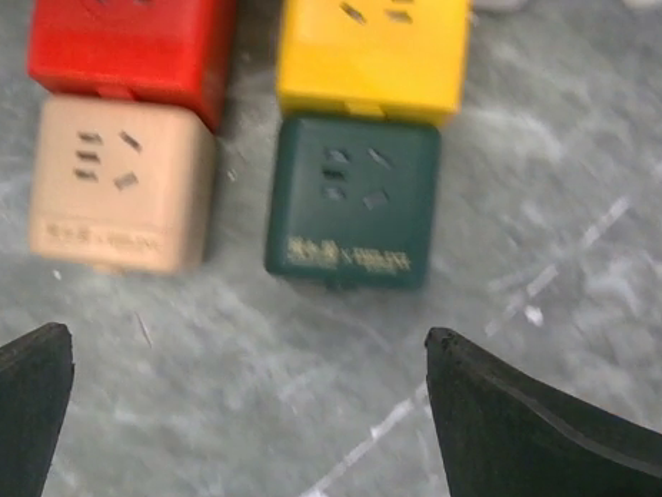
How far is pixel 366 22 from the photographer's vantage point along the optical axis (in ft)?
0.660

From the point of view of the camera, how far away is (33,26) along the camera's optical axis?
0.642 ft

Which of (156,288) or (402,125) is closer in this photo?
(402,125)

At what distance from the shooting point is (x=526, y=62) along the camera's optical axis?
26.9 cm

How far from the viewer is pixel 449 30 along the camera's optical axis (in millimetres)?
202

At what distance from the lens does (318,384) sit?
0.273 meters

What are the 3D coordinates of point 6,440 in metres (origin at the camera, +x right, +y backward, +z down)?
(-0.059, -0.106, 0.035)

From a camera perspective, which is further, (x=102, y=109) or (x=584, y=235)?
(x=584, y=235)

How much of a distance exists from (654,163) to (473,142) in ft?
0.248

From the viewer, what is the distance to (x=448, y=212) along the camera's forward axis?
271 mm

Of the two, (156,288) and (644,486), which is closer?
(644,486)

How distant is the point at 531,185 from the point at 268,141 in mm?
113

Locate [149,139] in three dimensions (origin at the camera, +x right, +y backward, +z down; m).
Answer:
(-0.062, -0.207, -0.037)

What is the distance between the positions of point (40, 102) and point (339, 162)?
0.144m

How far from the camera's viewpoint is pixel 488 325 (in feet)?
0.902

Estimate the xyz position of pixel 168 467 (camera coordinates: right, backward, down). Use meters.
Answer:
(-0.074, -0.273, 0.099)

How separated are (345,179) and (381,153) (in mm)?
15

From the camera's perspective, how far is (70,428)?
0.270 m

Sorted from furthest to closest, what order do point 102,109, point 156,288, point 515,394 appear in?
point 156,288 → point 102,109 → point 515,394

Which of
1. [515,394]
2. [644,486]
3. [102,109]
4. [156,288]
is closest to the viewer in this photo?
[644,486]

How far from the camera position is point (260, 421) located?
0.273 meters

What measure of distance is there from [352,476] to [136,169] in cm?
16.4

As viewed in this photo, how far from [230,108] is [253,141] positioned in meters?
0.017
